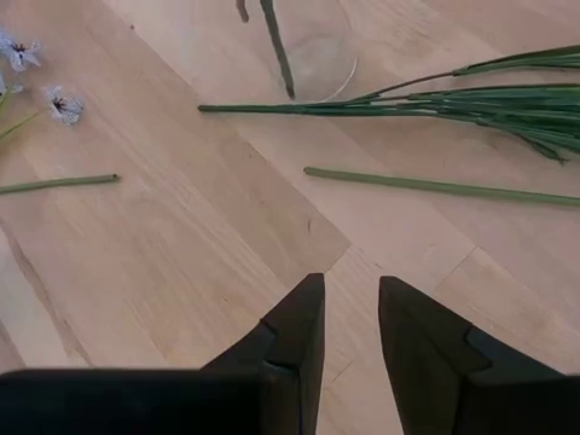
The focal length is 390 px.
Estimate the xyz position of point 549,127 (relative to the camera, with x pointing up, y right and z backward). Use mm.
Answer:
(46, 131, -188)

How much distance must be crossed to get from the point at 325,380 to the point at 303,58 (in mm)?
204

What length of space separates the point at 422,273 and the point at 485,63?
127 millimetres

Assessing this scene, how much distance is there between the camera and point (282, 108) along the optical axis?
0.259 m

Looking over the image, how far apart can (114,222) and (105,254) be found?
0.077ft

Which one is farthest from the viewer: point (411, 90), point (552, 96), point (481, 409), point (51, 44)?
point (51, 44)

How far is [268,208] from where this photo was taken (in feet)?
0.829

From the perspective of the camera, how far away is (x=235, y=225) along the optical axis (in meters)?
0.259

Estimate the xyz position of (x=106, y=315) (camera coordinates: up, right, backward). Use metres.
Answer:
(-0.069, -0.128, -0.283)

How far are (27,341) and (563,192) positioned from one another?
0.373m

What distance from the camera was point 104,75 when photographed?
1.064 feet

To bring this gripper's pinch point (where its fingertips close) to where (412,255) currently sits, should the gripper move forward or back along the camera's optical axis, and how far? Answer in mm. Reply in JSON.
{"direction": "forward", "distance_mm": 109}

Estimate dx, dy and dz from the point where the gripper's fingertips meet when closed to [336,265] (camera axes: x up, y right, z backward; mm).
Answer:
(-9, 10, -123)

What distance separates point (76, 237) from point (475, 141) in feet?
0.940

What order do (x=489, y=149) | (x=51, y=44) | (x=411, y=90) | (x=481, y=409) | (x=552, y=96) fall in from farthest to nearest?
(x=51, y=44) > (x=411, y=90) > (x=489, y=149) > (x=552, y=96) > (x=481, y=409)

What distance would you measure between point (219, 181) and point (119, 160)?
0.295 ft

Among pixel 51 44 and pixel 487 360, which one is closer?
pixel 487 360

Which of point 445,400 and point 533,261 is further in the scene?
point 533,261

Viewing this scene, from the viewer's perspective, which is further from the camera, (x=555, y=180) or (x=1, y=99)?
(x=1, y=99)

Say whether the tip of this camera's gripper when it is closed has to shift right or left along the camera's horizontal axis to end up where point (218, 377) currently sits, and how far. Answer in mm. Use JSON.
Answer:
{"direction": "left", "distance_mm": 24}

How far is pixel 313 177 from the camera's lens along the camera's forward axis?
246 mm

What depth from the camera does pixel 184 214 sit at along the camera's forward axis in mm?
274

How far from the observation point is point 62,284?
11.85 inches

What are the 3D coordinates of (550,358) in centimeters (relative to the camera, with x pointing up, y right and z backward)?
(-7.0, 13.0, -18.5)

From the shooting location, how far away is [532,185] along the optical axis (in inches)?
7.91

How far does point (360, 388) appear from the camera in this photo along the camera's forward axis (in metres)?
0.214

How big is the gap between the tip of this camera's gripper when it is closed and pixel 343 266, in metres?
0.122
